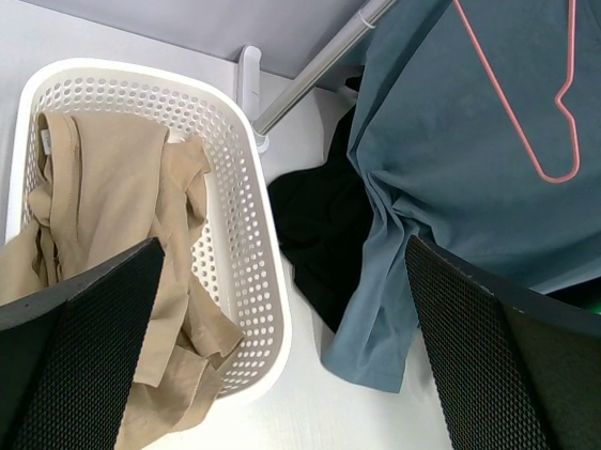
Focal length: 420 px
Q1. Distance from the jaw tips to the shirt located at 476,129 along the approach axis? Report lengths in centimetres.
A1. 30.7 centimetres

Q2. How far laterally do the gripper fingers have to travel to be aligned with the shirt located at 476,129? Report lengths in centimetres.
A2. right by 23.6 centimetres

